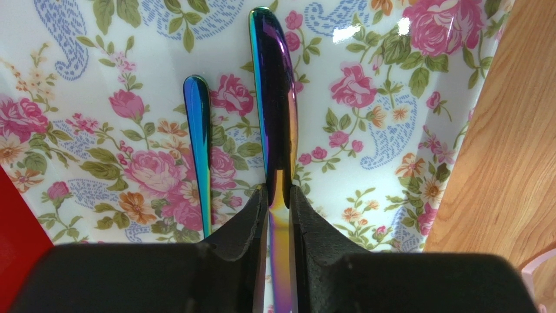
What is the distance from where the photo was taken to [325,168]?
14.5 cm

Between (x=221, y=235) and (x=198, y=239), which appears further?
(x=198, y=239)

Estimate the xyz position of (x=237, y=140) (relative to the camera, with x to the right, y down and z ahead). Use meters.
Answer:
(-0.022, -0.009, 0.138)

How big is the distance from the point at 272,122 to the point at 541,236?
0.580 feet

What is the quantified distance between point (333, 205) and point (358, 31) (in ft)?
0.295

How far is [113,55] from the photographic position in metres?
0.119

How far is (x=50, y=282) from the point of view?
3.1 cm

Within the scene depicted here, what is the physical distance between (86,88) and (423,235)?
0.592 feet

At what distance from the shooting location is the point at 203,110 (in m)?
0.126

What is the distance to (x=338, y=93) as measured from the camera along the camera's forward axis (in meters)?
0.124

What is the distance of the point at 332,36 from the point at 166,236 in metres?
0.151

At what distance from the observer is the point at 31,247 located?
0.163 meters

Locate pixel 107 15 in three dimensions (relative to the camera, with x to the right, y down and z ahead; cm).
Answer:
(-7.0, -5.7, 11.1)

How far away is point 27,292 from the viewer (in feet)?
0.099

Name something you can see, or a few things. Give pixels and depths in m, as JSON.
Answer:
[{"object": "wider utensil", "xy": [275, 130], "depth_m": 0.127}, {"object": "thinner utensil", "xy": [197, 130], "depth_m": 0.132}, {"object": "floral cloth", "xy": [392, 130], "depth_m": 0.132}, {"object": "utensils", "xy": [273, 78], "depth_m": 0.115}]

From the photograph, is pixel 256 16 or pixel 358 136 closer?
pixel 256 16

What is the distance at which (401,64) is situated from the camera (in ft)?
0.380

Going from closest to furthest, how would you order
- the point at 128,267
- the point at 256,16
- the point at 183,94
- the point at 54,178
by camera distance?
1. the point at 128,267
2. the point at 256,16
3. the point at 183,94
4. the point at 54,178
